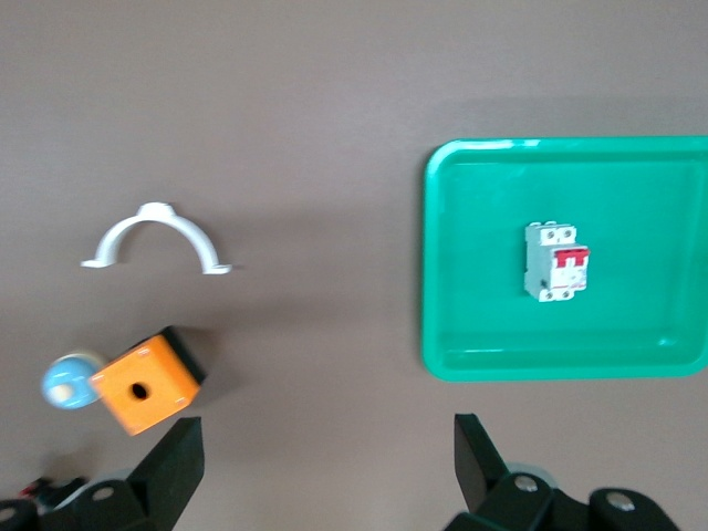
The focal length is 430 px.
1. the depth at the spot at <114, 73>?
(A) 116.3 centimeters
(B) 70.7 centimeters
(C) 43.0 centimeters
(C) 43.0 centimeters
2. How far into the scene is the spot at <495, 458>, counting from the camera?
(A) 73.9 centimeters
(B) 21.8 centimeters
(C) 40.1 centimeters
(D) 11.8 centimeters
(D) 11.8 centimeters
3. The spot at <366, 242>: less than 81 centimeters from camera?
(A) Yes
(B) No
(A) Yes
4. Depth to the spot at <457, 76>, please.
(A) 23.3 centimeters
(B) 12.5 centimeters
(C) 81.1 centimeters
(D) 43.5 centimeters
(D) 43.5 centimeters
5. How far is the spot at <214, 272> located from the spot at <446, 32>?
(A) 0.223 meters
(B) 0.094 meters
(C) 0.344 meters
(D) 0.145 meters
(C) 0.344 meters
